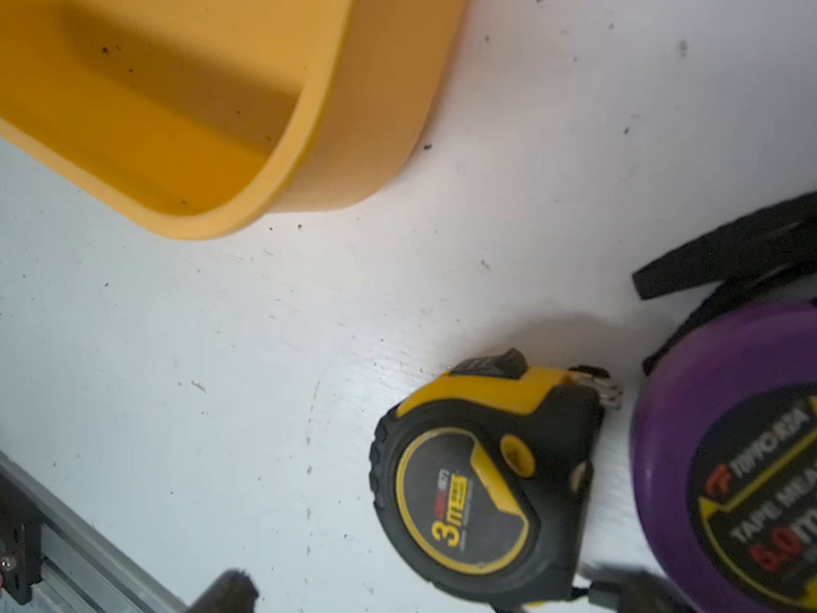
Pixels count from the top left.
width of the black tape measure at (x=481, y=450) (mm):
57
